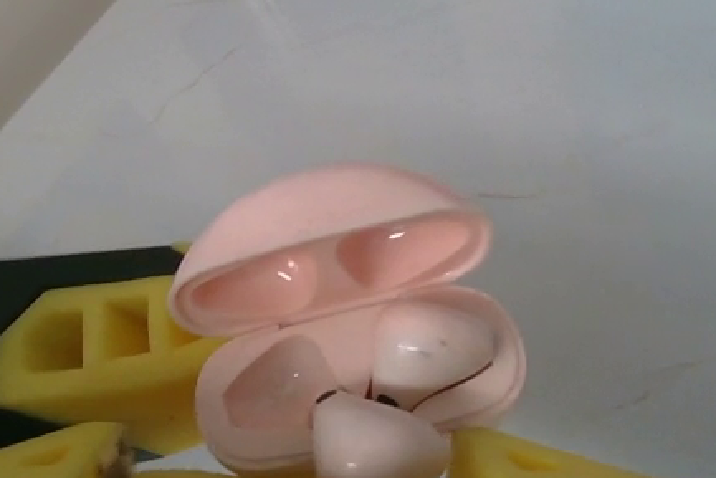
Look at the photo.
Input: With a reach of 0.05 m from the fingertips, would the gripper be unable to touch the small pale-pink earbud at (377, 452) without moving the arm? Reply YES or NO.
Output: NO
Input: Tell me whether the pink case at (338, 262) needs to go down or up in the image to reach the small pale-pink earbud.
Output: down
